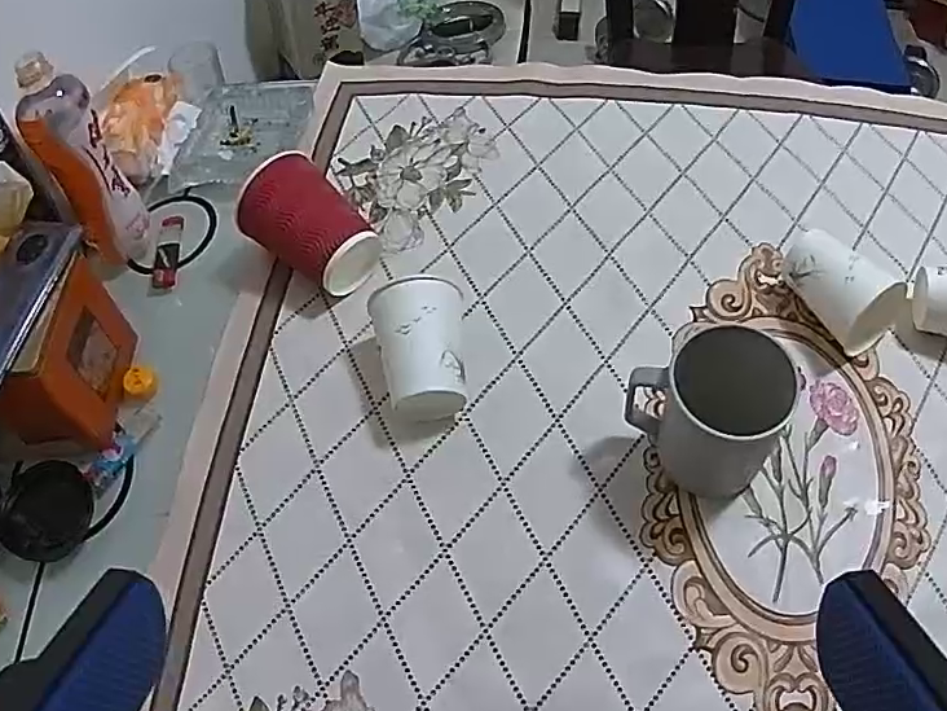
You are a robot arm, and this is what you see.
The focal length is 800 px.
Length of the white paper cup at (x=418, y=314)?
A: 10 cm
B: 40 cm
C: 79 cm
D: 20 cm

A

Measure the width of the white paper cup at (x=418, y=314) from the image.
A: 3 cm
B: 9 cm
C: 6 cm
D: 15 cm

C

Is the red cup at (x=296, y=215) nearer to the camera than the grey mug at (x=735, y=383), or the other way round?
A: the red cup
B: the grey mug

B

Compute the depth of the white paper cup at (x=418, y=314) in camera coordinates.
A: 28 cm
B: 14 cm
C: 56 cm
D: 110 cm

C

